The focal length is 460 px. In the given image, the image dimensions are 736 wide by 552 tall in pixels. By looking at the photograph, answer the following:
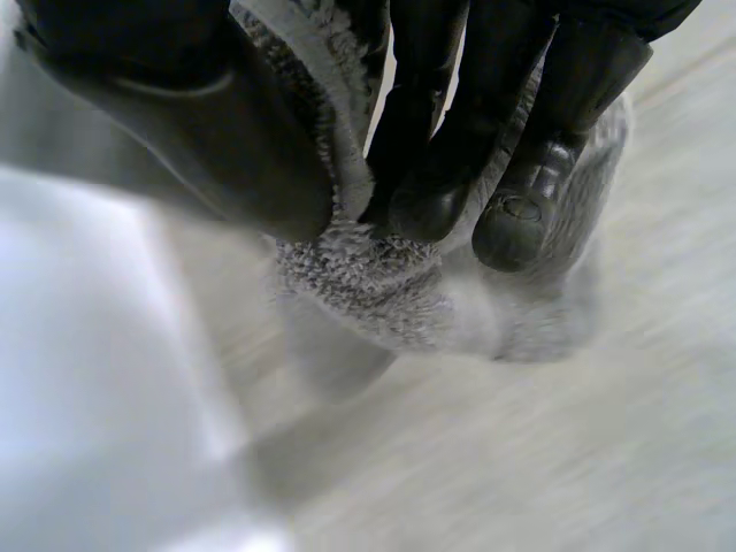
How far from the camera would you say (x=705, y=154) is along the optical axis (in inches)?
21.37

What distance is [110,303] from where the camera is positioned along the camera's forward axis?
511mm

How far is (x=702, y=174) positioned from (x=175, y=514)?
2.269 feet

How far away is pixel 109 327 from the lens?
0.488 m

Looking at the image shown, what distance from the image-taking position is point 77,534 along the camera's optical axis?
1.106 feet

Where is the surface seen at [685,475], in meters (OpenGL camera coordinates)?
(0.343, -0.217, -0.478)

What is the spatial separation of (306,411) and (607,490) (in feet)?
1.208

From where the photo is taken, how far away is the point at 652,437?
0.494 m

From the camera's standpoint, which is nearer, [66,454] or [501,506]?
[66,454]

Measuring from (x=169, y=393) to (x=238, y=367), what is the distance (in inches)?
5.50

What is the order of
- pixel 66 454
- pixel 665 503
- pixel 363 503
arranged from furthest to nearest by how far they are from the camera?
pixel 363 503 → pixel 665 503 → pixel 66 454

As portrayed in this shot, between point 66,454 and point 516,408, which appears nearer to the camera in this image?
point 66,454

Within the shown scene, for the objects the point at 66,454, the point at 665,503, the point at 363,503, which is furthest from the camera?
the point at 363,503

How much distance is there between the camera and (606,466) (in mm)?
499

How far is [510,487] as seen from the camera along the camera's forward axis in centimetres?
52.2

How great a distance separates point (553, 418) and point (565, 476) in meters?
0.064

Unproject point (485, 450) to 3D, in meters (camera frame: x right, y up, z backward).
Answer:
(0.145, -0.212, -0.537)

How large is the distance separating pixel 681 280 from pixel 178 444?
0.594 metres

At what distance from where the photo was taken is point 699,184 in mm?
537

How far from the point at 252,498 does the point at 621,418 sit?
443 millimetres

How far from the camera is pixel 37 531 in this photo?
0.313 meters

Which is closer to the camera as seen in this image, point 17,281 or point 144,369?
point 17,281

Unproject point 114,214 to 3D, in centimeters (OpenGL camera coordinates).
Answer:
(-34.2, 7.9, -61.7)
